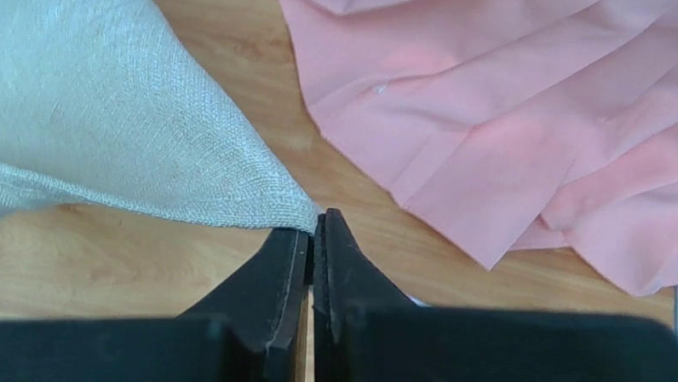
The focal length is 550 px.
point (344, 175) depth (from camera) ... 446 millimeters
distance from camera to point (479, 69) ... 425 millimeters
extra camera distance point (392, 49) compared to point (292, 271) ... 345 millimeters
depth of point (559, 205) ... 459 millimeters
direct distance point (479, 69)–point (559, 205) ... 132 millimeters
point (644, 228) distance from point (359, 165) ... 246 millimeters
